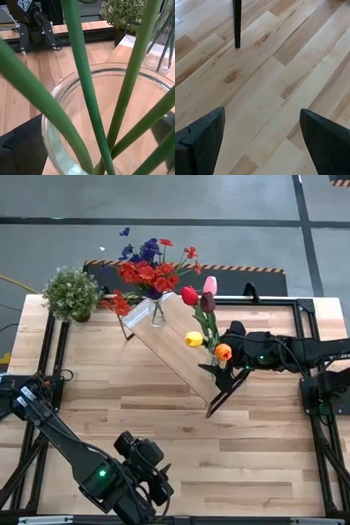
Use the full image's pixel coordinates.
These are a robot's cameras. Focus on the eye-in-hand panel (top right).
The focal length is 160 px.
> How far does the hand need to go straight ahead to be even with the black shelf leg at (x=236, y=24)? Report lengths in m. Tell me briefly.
About 0.205 m, forward only.
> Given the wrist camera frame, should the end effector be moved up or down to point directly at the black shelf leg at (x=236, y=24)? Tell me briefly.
Head up to aim at the black shelf leg at (x=236, y=24).
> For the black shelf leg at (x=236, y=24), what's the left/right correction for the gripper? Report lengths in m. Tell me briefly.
I'd say 0.036 m left.
